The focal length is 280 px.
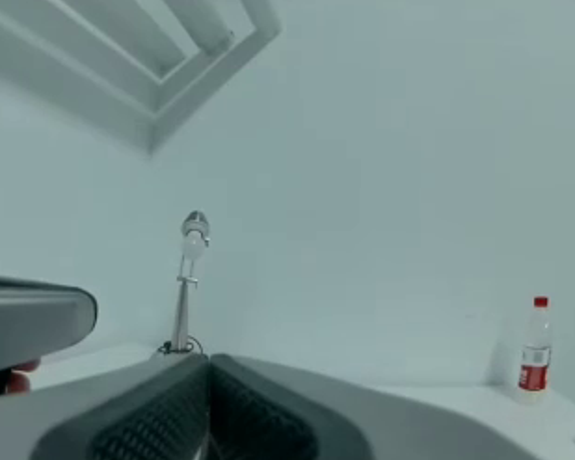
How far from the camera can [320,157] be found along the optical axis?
81.2 cm

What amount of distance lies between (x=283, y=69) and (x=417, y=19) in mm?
484

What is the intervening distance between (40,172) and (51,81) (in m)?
0.282

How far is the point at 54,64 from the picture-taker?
21.51 inches

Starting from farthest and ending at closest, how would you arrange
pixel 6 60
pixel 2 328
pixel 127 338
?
1. pixel 127 338
2. pixel 6 60
3. pixel 2 328

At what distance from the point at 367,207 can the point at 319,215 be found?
5.07 inches

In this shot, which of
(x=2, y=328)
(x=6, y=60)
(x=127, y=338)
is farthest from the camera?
(x=127, y=338)

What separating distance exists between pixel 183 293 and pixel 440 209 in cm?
69.1

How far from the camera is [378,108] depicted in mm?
793

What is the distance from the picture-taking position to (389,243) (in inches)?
29.17

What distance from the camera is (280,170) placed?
83.4 centimetres

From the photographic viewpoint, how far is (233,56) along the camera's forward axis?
0.944 m

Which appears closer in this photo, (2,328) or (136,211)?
(2,328)

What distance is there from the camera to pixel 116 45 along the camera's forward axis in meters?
0.771

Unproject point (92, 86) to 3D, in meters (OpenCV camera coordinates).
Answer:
(-0.600, -0.469, 0.686)

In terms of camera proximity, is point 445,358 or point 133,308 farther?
point 133,308

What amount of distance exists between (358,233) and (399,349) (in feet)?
1.009

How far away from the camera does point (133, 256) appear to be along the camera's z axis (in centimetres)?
85.8

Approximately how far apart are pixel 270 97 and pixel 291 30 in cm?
29.3

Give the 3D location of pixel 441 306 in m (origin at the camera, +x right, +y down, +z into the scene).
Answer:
(0.388, 0.186, 0.692)

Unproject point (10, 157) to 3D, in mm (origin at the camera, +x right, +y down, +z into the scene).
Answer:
(-648, -175, 446)

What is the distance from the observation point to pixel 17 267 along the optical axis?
467mm

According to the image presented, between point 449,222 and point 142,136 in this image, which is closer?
point 449,222
